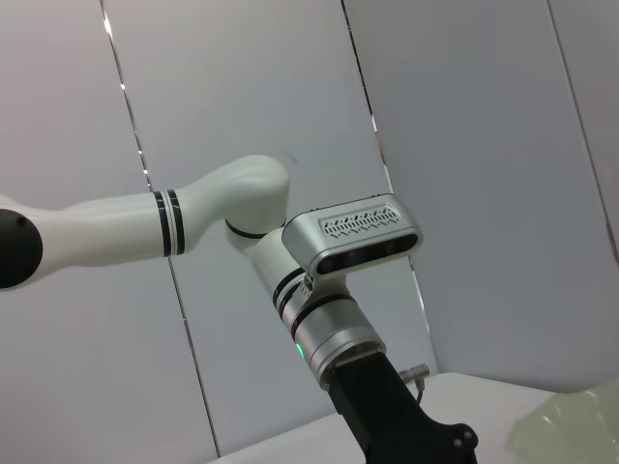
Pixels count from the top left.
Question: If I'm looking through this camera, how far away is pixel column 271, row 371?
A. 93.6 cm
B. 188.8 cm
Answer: A. 93.6 cm

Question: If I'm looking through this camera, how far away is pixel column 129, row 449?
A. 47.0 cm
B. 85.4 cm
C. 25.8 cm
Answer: B. 85.4 cm

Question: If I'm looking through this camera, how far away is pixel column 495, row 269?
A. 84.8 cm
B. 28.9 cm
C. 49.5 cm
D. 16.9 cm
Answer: A. 84.8 cm

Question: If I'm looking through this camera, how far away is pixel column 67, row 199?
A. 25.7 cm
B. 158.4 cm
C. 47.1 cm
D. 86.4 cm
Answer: D. 86.4 cm

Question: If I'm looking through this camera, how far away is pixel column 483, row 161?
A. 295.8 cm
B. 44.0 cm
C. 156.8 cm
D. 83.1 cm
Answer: D. 83.1 cm

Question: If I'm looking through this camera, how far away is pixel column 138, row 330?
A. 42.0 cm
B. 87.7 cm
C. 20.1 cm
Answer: B. 87.7 cm

